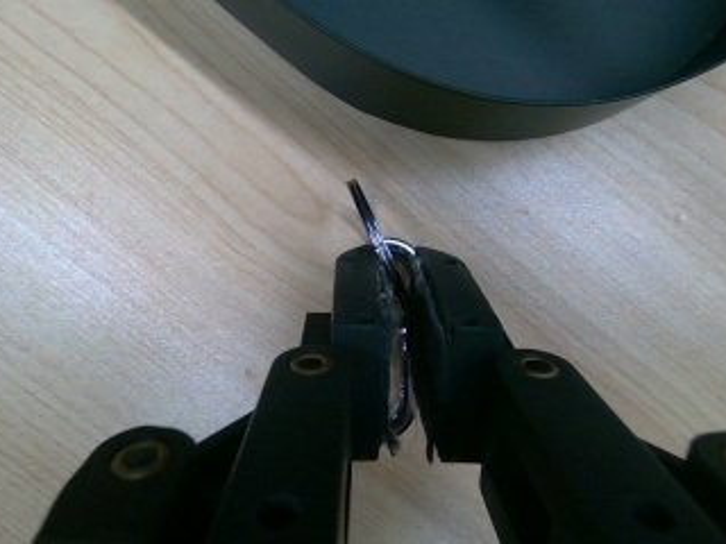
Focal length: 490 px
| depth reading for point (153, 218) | 11 centimeters |
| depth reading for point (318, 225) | 12 centimeters |
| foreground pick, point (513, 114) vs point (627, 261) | point (513, 114) |
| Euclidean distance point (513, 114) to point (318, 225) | 5 centimeters |
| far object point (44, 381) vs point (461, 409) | point (44, 381) |
